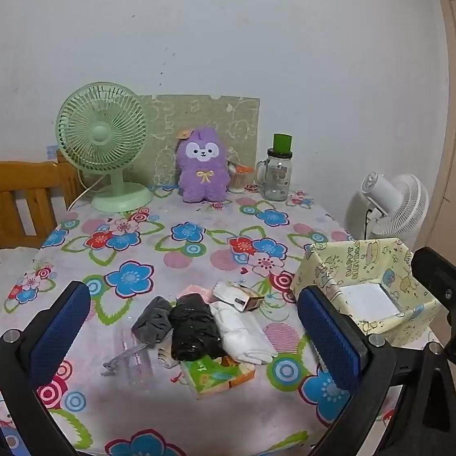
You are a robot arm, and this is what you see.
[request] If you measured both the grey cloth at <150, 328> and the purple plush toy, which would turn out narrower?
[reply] The grey cloth.
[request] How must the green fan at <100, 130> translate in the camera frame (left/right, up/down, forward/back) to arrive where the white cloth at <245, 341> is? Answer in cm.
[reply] 24.6 centimetres to the right, 30.4 centimetres down and 24.6 centimetres back.
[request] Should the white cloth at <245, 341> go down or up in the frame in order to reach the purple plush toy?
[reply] Up.
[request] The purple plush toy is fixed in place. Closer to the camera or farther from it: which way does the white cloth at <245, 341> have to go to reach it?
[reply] Farther.
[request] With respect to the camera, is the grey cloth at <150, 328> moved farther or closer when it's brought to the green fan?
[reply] Farther.
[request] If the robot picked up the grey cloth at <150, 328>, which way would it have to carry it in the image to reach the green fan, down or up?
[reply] Up.
